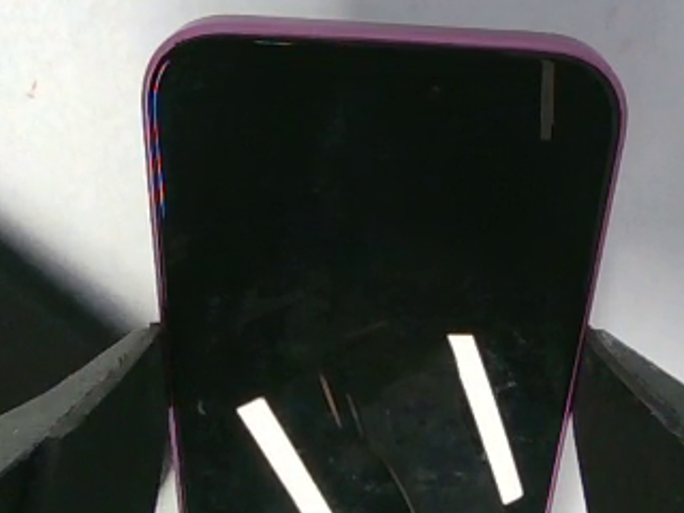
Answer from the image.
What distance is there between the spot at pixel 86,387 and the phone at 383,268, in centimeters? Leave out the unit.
5
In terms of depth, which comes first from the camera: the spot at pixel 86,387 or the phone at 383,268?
spot at pixel 86,387
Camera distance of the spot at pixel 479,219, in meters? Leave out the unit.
0.13
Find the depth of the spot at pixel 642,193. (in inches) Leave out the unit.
6
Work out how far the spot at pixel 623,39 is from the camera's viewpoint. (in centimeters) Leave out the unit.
15
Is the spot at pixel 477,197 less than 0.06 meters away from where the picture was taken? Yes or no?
No.
